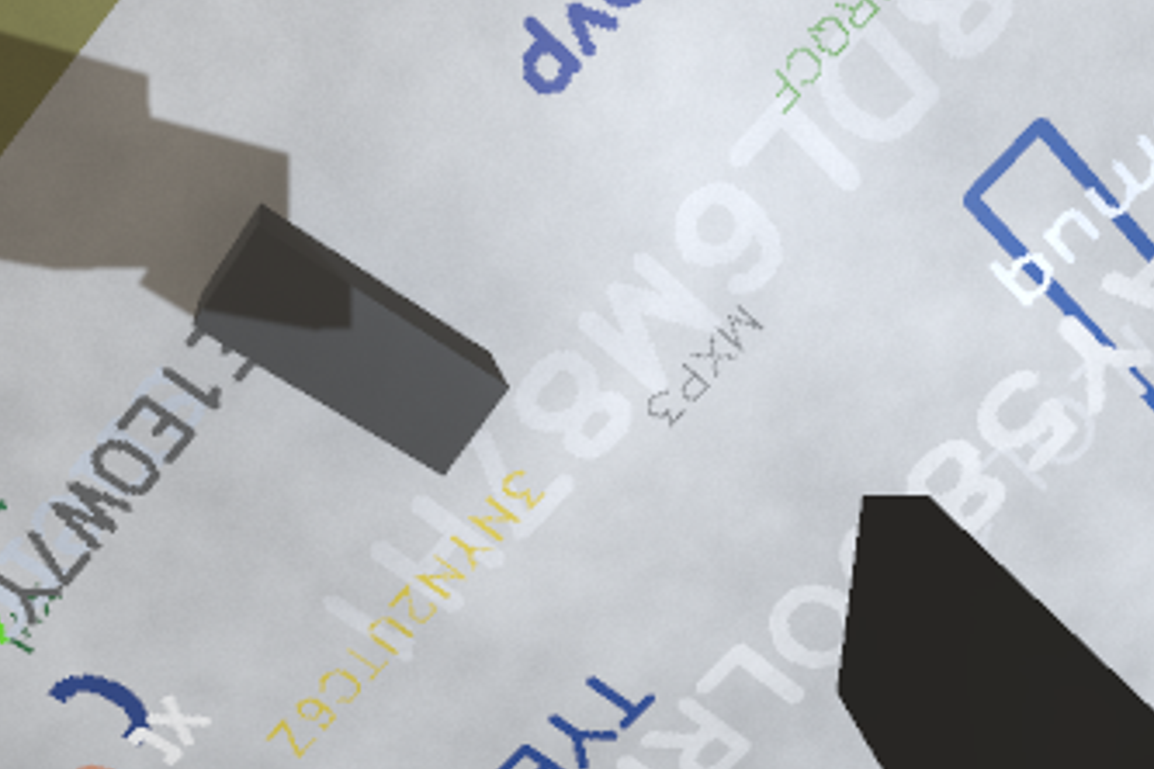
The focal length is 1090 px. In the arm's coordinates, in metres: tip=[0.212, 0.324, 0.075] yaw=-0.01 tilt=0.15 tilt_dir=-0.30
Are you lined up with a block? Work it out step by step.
Block: pixel (348, 341)
Going straight down, the gripper lands at: (325, 326)
Error right in the image ≈ 0.004 m
Error up in the image ≈ -0.003 m
Image right, in the arm's axes = (cos(yaw), sin(yaw)) = (cos(-0.01), sin(-0.01)) = (1.000, -0.010)
Image up, in the arm's axes = (-sin(yaw), cos(yaw)) = (0.010, 1.000)
Move = error right × image right + error up × image up = 0.004 × (1.000, -0.010) + (-0.003) × (0.010, 1.000) = (0.004, -0.003) m
Target = tip + move = (0.212, 0.324) + (0.004, -0.003) = (0.216, 0.321) m
Distance to move = √(0.004² + (-0.003)²) = 0.005 m
Lined up (within 0.02 m)? 0.005 < 0.02, so yes
